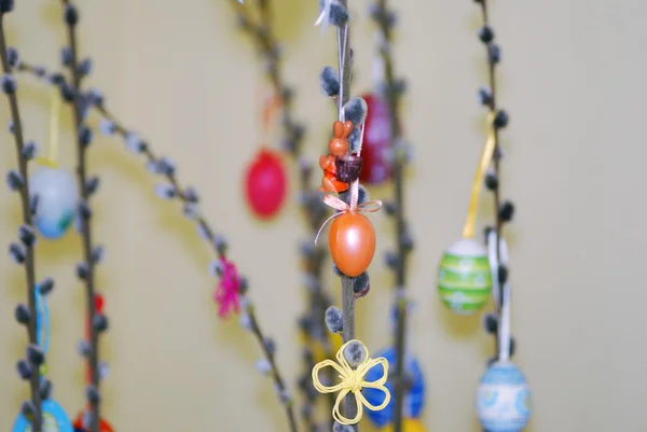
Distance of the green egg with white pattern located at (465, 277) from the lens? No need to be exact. 69 cm
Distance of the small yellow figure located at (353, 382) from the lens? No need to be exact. 52 cm
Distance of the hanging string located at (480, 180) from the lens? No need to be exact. 71 cm
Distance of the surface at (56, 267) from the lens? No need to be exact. 89 cm
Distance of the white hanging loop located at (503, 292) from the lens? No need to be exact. 69 cm
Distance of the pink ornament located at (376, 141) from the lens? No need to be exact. 75 cm
